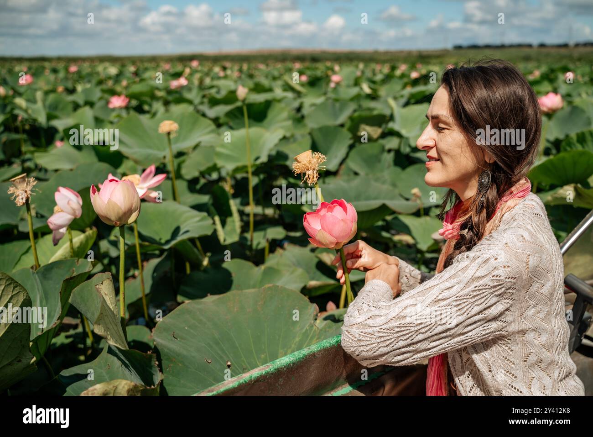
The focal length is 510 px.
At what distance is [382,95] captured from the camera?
6305mm

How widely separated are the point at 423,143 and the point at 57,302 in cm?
100

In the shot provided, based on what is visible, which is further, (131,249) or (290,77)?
(290,77)

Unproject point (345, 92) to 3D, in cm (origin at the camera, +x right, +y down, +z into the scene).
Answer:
(57, -145, 591)

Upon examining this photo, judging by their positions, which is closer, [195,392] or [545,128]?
[195,392]

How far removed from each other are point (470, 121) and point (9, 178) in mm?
2523

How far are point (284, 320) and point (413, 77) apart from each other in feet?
22.0

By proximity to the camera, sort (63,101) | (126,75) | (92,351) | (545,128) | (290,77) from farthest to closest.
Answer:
(126,75)
(290,77)
(63,101)
(545,128)
(92,351)

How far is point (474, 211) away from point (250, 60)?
31052 millimetres

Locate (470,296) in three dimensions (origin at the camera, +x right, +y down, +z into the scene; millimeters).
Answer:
(319, 142, 935)

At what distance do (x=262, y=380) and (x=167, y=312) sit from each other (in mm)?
1773

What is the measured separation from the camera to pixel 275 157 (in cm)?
306

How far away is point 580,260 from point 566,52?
36082 mm

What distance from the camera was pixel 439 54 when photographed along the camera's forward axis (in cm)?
3206

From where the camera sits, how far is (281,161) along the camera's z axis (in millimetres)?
3025

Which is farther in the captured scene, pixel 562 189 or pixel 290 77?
pixel 290 77

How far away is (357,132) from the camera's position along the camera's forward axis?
3771 millimetres

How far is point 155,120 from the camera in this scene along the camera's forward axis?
10.1 feet

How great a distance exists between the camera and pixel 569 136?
296 centimetres

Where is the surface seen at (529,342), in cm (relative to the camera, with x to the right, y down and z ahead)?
(46, 25, 102)

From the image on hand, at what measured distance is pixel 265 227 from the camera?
283 cm

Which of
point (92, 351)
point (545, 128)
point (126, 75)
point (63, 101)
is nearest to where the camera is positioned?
point (92, 351)

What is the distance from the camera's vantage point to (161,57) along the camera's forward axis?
39250 mm
